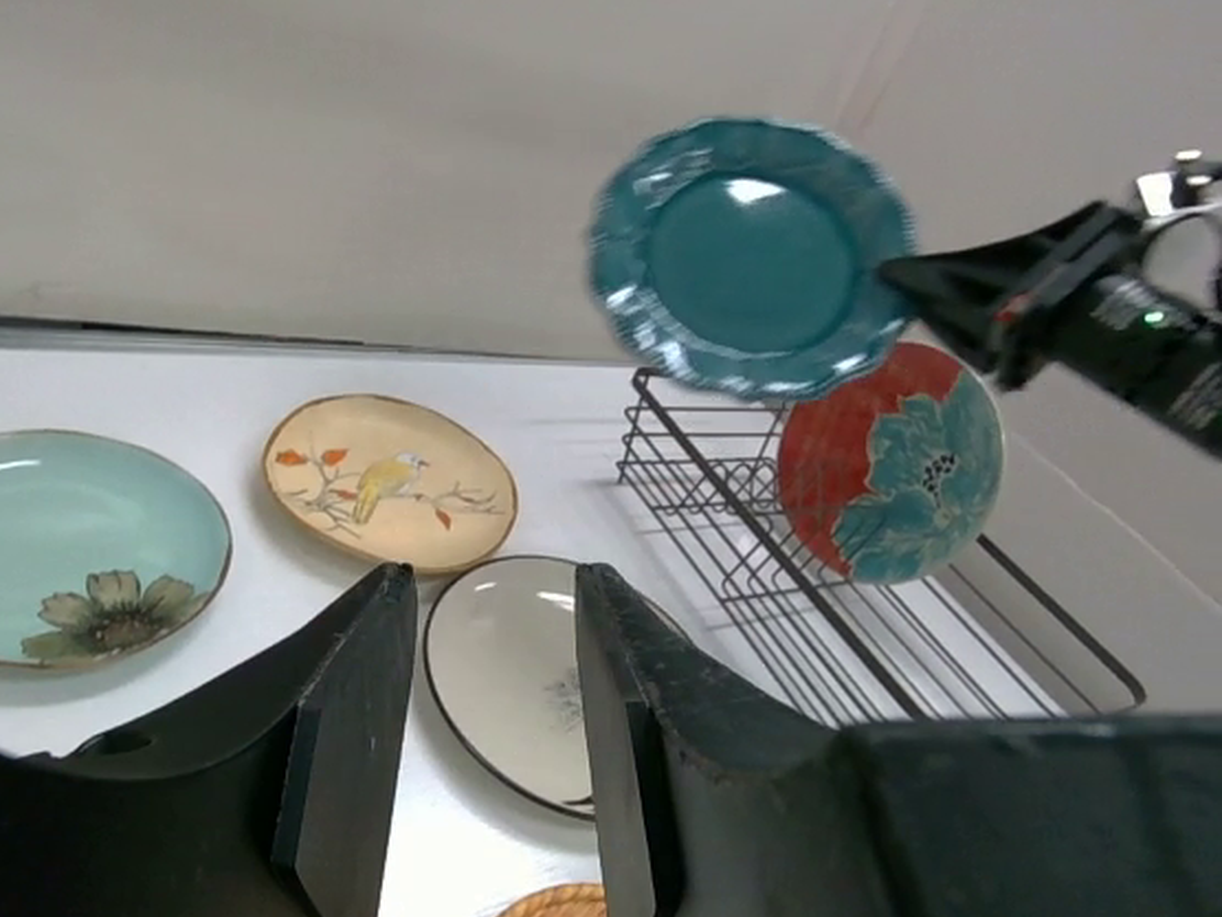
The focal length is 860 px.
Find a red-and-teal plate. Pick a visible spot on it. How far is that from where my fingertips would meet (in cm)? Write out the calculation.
Where the fingertips would meet: pixel (491, 577), depth ≈ 14.9 cm
Red-and-teal plate: pixel (886, 460), depth ≈ 75.7 cm
Ahead = object depth − fingertip depth = 75.7 − 14.9 = 60.8 cm
Right of the fingertips ≈ 32.5 cm
Down from the fingertips ≈ -3.6 cm
Distance = √(ahead² + right² + down²) = √(60.8² + 32.5² + (-3.6)²) = 69.0 cm
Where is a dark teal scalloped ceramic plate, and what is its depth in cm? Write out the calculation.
Location: (741, 238)
Edge pixels: (590, 259), (882, 259)
Apparent size = 882 − 590 = 292 px
Physical size ≈ 18.0 cm
Depth = focal length × physical size ÷ apparent size = 860 × 18.0 ÷ 292 = 53.0 cm
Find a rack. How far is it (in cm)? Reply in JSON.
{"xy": [970, 641], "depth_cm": 81.2}
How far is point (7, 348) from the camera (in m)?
0.653
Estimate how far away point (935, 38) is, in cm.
87.5
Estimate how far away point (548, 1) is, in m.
0.713
